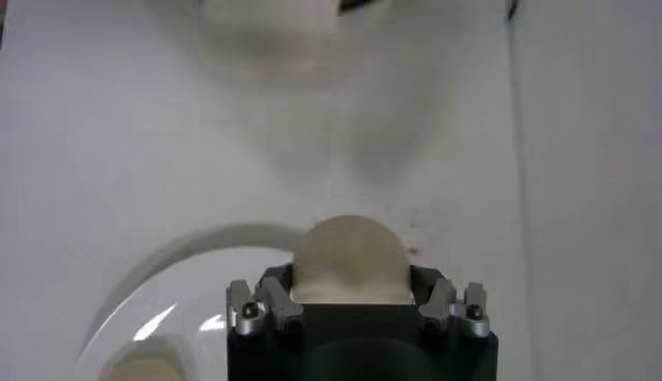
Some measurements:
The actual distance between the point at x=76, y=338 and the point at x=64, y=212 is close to 13.1 cm.
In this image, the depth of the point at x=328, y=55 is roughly 43.8 cm.
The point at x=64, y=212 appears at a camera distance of 36.0 cm.
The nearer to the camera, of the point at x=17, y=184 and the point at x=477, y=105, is the point at x=17, y=184.
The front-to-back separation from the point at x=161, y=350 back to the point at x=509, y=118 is 11.5 cm.
